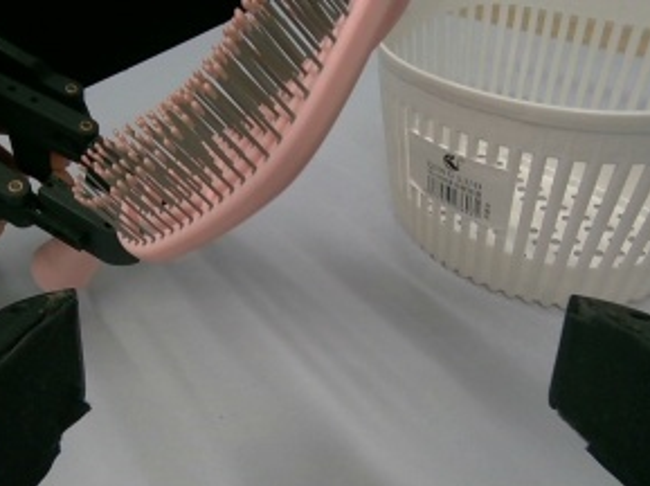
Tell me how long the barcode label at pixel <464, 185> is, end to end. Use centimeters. I make the barcode label at pixel <464, 185> about 4.6 cm.
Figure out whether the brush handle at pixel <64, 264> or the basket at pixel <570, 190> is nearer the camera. The basket is closest.
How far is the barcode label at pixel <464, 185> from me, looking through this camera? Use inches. Roughly 7.6 in.
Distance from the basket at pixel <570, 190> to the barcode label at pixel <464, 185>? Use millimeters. Looks like 37 mm.
